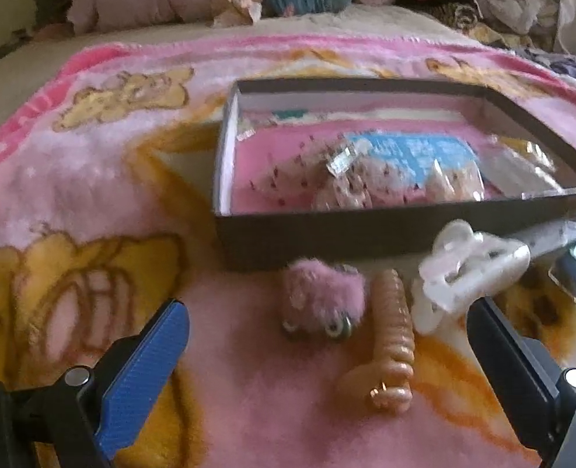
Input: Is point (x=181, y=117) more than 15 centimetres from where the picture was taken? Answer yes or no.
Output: yes
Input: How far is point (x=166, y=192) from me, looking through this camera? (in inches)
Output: around 10.2 inches
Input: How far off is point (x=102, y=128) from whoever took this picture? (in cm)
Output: around 35.6 centimetres
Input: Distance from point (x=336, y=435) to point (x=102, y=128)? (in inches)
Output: around 14.8 inches
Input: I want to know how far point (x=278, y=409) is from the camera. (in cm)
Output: around 14.1 centimetres
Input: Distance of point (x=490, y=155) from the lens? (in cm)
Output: around 28.9 centimetres
